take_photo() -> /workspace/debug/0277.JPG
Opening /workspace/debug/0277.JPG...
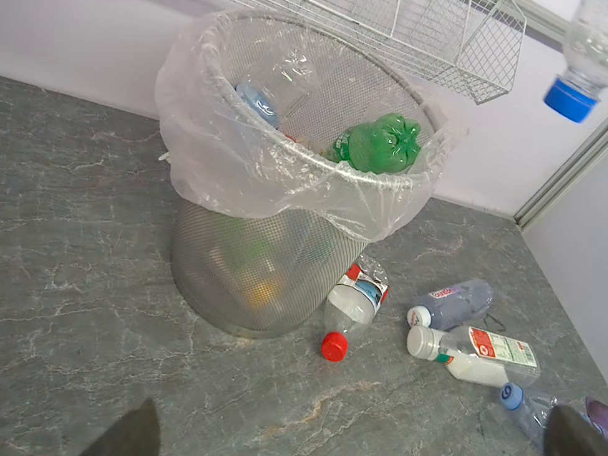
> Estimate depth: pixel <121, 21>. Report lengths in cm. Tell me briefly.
I'd say 62.3 cm.
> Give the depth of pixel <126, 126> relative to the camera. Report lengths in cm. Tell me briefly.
Roughly 67.8 cm.
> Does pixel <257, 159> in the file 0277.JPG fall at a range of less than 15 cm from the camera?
No
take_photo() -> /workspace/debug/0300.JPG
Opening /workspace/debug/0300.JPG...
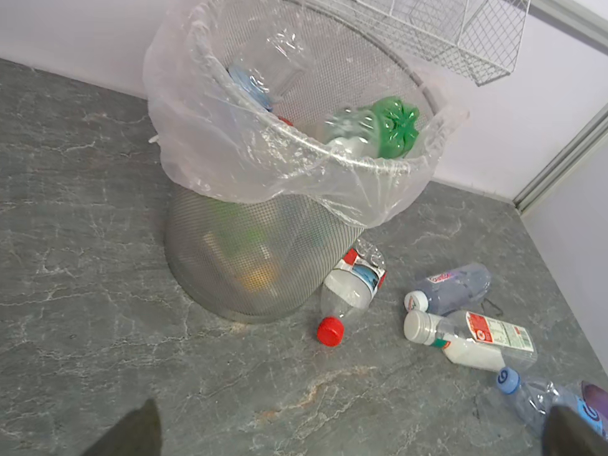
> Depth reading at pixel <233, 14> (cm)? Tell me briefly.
Somewhere near 42.5 cm.
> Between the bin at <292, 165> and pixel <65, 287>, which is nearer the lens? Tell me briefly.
The bin at <292, 165> is closer to the camera.
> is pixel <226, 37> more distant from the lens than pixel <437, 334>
No
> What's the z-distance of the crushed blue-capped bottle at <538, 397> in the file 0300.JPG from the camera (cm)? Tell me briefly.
It's 57.7 cm away.
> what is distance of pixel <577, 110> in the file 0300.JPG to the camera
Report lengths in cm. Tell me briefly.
Close to 85.0 cm.
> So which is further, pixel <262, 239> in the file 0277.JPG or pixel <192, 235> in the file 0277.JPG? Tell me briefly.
Pixel <192, 235> in the file 0277.JPG is farther.
